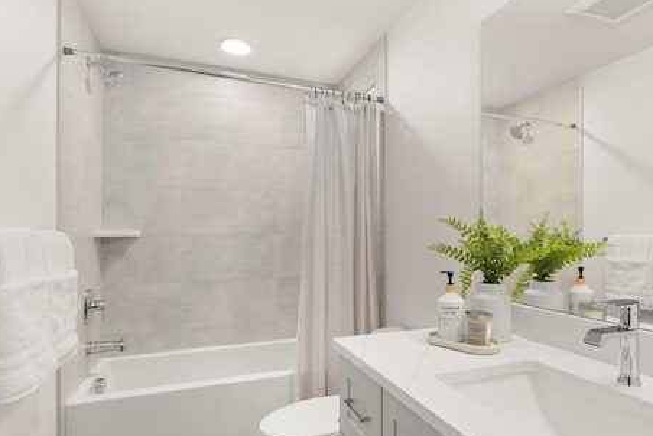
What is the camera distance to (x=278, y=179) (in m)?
3.13

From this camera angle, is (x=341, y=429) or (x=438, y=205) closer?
(x=341, y=429)

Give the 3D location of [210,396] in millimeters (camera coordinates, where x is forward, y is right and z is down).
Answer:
(2157, -558, 878)

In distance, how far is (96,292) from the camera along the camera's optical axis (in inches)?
103

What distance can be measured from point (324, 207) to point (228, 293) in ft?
3.67

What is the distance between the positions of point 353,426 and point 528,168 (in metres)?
1.01

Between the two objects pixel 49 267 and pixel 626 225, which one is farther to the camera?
pixel 49 267

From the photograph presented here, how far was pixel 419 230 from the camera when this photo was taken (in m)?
2.05

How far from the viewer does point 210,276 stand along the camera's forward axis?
2973mm

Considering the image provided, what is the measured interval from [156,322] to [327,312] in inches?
49.0

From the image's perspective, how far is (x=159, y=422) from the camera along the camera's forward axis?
2.08 metres

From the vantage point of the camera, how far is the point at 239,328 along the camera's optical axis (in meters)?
3.00

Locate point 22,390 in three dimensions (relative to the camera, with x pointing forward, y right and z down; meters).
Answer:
(1.20, -0.78, 0.45)

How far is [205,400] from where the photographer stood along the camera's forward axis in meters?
2.15

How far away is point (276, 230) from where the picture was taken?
10.2 feet

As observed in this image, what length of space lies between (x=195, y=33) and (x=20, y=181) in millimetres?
1381

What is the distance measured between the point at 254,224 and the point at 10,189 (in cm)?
165

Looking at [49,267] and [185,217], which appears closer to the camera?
[49,267]

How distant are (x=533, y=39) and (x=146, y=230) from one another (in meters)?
2.44

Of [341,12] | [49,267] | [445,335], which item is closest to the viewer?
[445,335]

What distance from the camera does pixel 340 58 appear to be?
9.20ft

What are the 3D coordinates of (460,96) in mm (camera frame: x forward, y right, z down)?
(1742, 559, -504)

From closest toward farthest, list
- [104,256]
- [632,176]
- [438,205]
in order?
1. [632,176]
2. [438,205]
3. [104,256]
